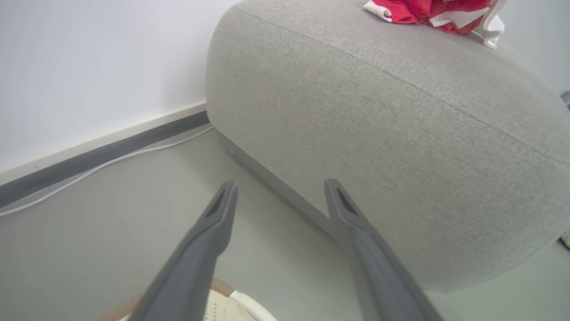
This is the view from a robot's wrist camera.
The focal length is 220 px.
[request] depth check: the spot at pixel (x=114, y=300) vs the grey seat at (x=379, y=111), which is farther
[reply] I'd go with the spot at pixel (x=114, y=300).
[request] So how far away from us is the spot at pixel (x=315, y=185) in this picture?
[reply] The depth is 32.0 cm.
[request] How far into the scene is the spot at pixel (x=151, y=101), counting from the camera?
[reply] The camera is 49.0 cm from the spot at pixel (x=151, y=101).
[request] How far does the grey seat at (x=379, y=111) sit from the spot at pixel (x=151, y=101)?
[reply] Around 49.5 cm.
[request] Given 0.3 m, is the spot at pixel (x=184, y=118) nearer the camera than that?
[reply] nope
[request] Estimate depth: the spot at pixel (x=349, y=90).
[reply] Depth: 24.3 cm.
